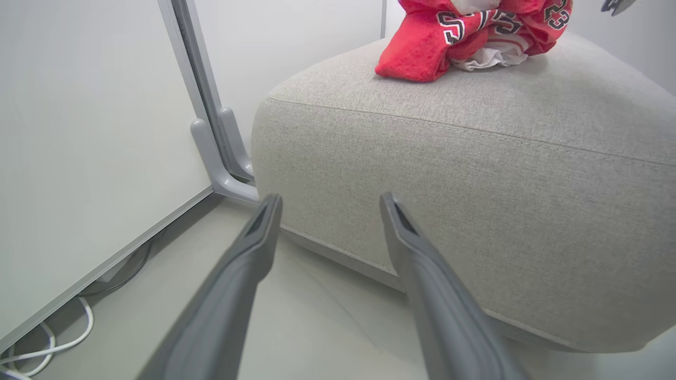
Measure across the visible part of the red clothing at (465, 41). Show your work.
Physical size ~ 19.4 cm
Edge pixels: (390, 41), (556, 41)
Size in the image = 556 - 390 = 166 px
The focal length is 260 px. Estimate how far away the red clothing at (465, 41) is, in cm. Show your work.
Distance from the camera = focal length * physical size / size in the image = 260 * 19.4 / 166 = 30.4 cm
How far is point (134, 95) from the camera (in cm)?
44.4
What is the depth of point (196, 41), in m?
0.52
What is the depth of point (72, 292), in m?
0.42
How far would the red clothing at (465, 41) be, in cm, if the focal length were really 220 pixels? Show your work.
Distance from the camera = focal length * physical size / size in the image = 220 * 19.4 / 166 = 25.7 cm
